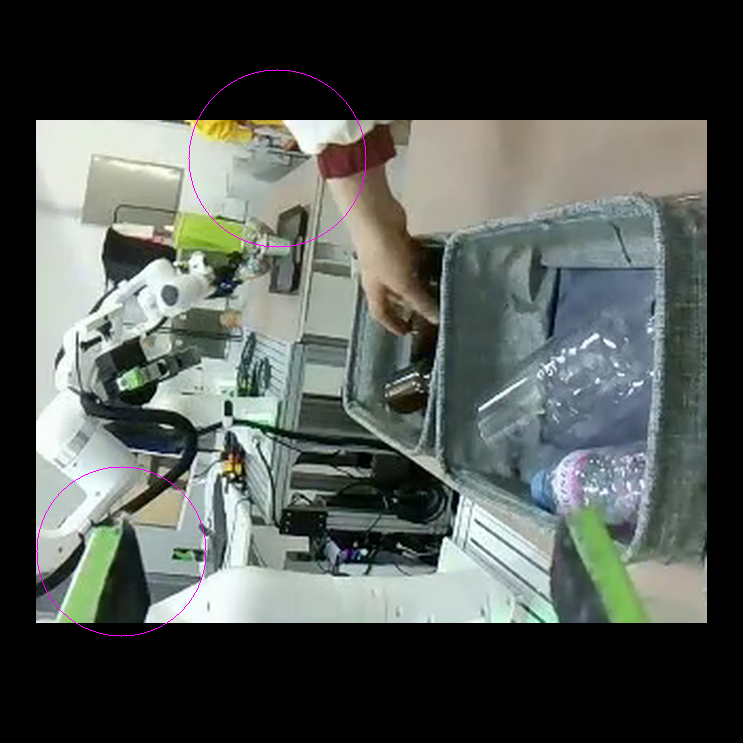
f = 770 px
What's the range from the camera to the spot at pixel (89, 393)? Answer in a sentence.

In this image, the depth of the spot at pixel (89, 393) is roughly 1.05 meters.

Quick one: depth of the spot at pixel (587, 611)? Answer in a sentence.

The scene depth at the spot at pixel (587, 611) is 0.13 meters.

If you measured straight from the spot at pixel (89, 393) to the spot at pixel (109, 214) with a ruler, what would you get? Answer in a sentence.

The distance of the spot at pixel (89, 393) from the spot at pixel (109, 214) is about 4.74 meters.

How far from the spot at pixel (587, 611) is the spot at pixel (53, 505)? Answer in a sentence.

The spot at pixel (53, 505) and the spot at pixel (587, 611) are 6.01 meters apart.

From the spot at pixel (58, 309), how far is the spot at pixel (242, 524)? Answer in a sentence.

In the real scene, the spot at pixel (58, 309) and the spot at pixel (242, 524) are separated by 3.74 meters, point to point.

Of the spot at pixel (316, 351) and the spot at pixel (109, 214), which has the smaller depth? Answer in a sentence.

In the comparison between the spot at pixel (316, 351) and the spot at pixel (109, 214), the closer to the camera is the spot at pixel (316, 351).

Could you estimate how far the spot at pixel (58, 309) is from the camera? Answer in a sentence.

Seen from the camera, the spot at pixel (58, 309) lies at a depth of 5.34 meters.

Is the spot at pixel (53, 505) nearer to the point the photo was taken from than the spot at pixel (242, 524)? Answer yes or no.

no

